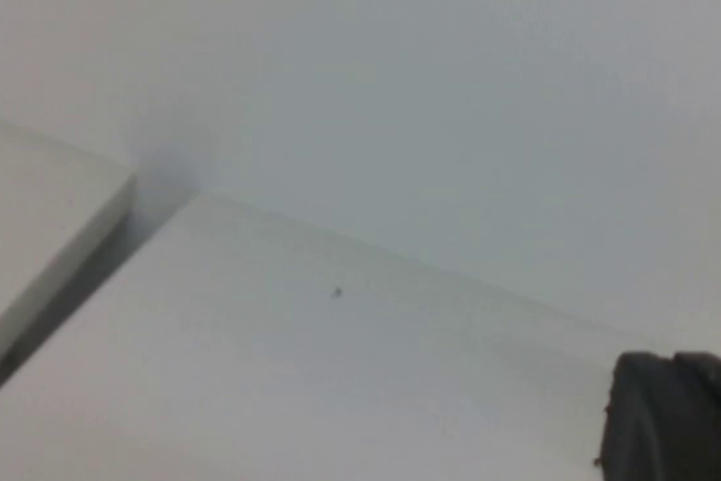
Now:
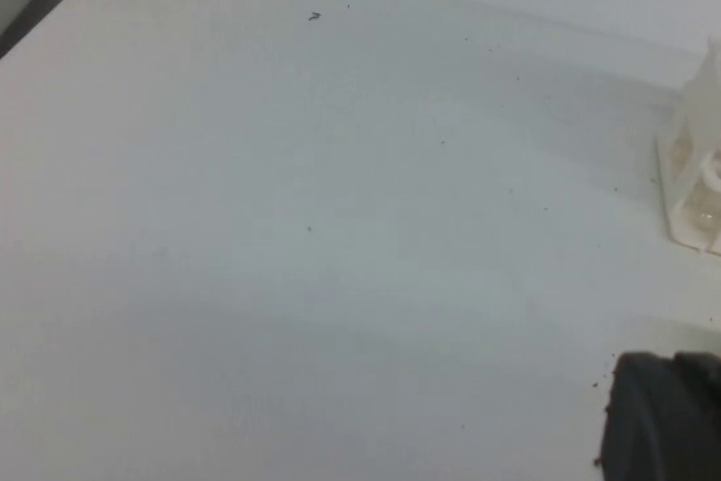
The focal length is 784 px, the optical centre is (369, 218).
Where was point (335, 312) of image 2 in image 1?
out of view
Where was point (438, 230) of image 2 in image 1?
out of view
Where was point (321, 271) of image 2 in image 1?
out of view
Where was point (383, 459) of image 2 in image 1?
out of view
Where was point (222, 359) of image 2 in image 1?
out of view
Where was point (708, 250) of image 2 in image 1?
out of view
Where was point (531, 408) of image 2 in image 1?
out of view
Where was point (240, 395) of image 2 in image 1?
out of view
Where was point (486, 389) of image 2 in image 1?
out of view
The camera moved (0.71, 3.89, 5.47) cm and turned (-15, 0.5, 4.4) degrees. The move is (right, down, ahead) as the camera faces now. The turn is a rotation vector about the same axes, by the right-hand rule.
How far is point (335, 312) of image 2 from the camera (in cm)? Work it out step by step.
Match in image 1: out of view, so can't triangulate
Depth ≈ 31.5 cm
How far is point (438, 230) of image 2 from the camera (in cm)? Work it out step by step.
Match in image 1: out of view, so can't triangulate
Depth ≈ 36.5 cm
